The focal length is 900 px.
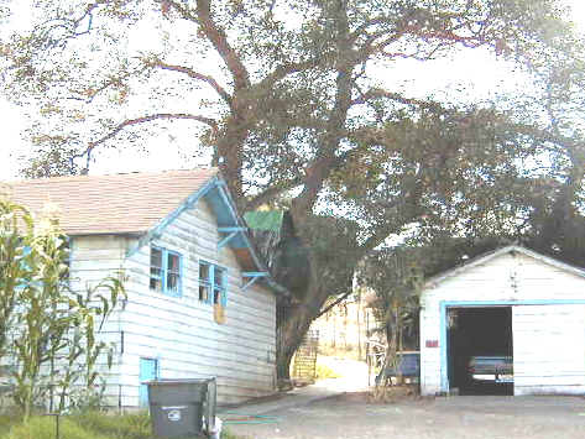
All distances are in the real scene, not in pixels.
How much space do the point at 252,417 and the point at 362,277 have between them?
700cm

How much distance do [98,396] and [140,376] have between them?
343 centimetres

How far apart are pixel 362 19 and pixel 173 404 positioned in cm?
1621

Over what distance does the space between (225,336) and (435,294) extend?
5.66m

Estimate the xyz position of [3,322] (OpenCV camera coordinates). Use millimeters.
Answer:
(-3367, 1194, 10463)

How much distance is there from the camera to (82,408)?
42.8ft

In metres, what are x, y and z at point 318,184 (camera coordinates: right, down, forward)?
(0.78, -1.04, 27.03)

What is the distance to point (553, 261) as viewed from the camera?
74.3 feet

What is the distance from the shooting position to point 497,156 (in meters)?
23.8

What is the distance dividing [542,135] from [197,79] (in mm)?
11609

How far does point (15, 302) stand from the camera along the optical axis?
1083 centimetres

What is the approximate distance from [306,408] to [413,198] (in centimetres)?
746

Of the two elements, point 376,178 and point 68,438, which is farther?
point 376,178

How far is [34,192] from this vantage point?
1990cm

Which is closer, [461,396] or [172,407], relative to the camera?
[172,407]

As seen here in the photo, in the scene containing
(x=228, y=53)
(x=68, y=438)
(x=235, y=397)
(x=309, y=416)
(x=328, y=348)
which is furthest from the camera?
(x=328, y=348)

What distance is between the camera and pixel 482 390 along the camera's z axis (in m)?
26.7

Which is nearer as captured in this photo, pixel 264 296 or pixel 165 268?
pixel 165 268

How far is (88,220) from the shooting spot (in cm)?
1756

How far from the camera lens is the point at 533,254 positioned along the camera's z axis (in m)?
22.8

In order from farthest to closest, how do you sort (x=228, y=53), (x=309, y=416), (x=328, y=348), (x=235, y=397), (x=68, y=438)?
(x=328, y=348), (x=228, y=53), (x=235, y=397), (x=309, y=416), (x=68, y=438)

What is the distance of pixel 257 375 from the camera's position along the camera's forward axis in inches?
935

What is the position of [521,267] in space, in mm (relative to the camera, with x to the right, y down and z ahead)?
(5836, 1230, 22954)
